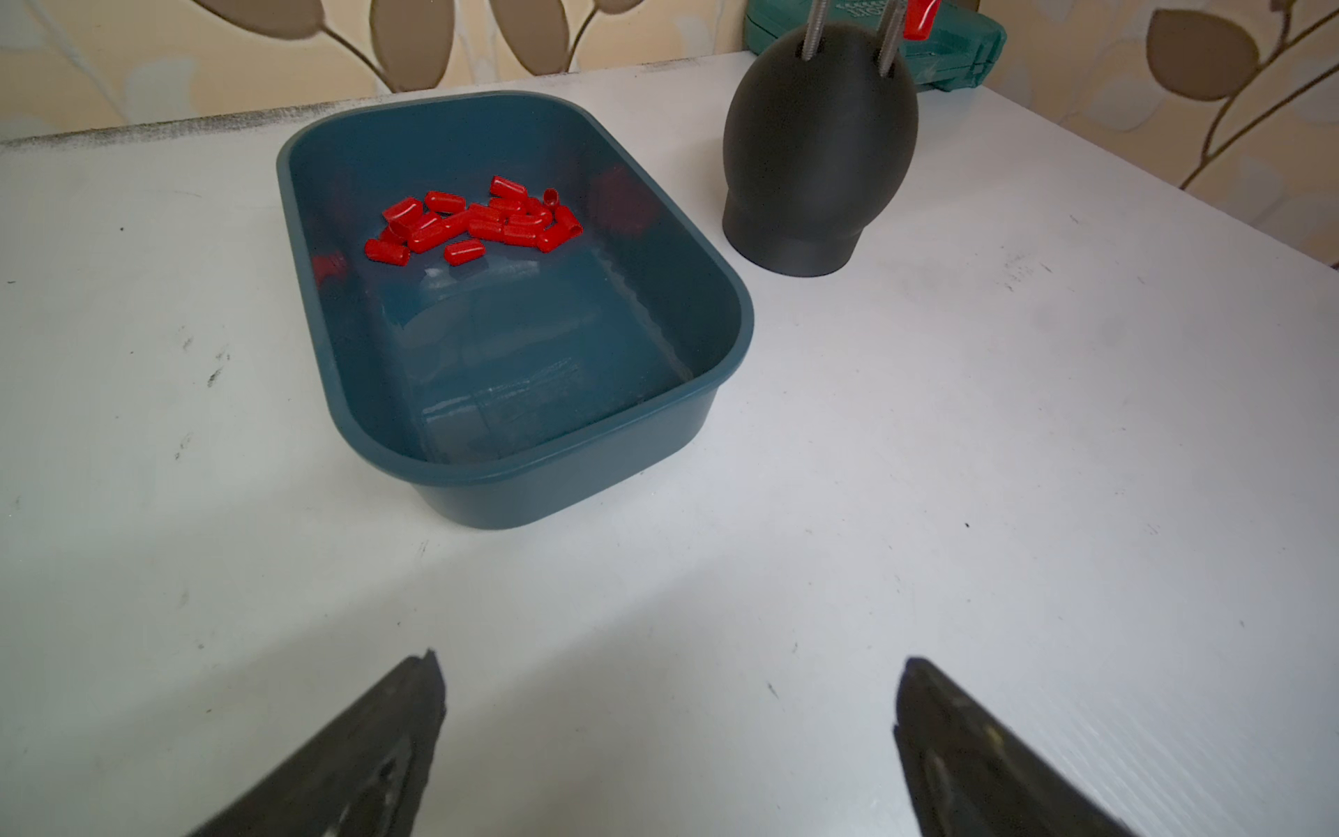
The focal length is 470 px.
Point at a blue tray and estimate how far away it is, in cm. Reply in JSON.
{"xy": [523, 373], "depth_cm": 24.9}
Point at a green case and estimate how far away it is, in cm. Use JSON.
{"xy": [950, 62], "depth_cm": 51.2}
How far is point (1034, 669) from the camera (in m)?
0.191
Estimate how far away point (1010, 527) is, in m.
0.228
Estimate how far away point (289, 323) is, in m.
0.256
